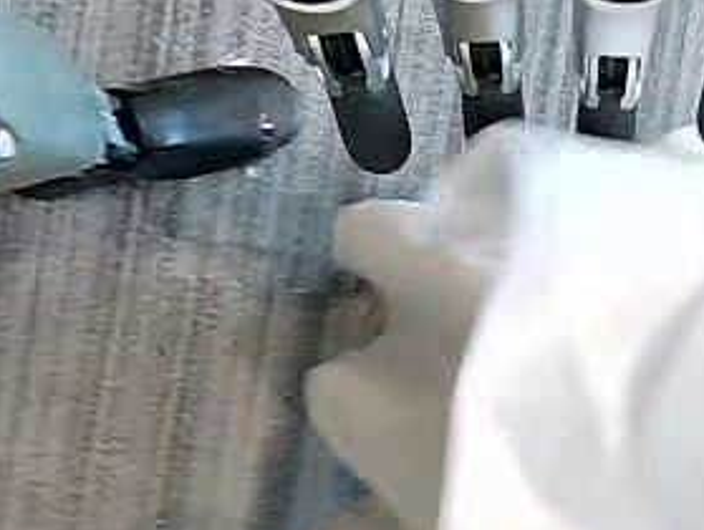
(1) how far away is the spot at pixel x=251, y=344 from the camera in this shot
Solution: 61.9 centimetres
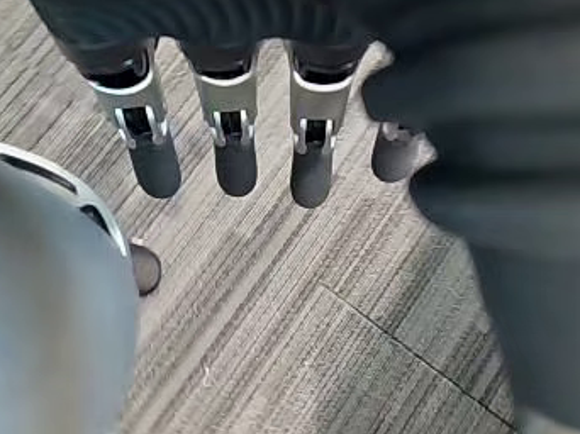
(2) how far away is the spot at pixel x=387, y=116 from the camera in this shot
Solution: 6.9 centimetres
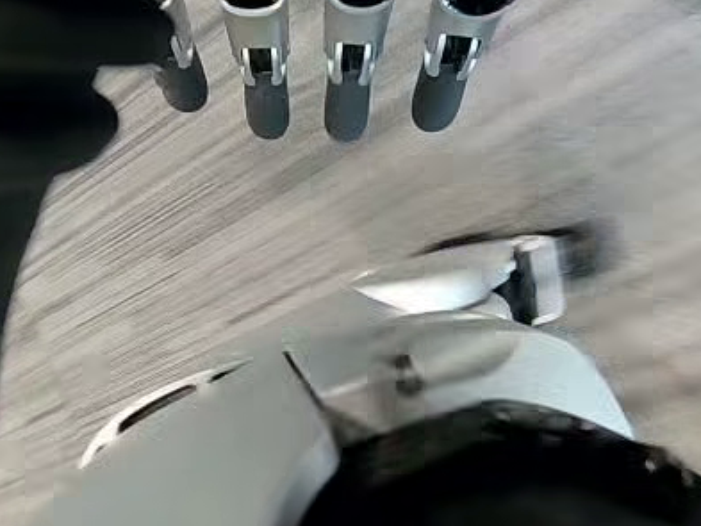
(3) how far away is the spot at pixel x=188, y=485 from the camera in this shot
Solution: 11.3 centimetres
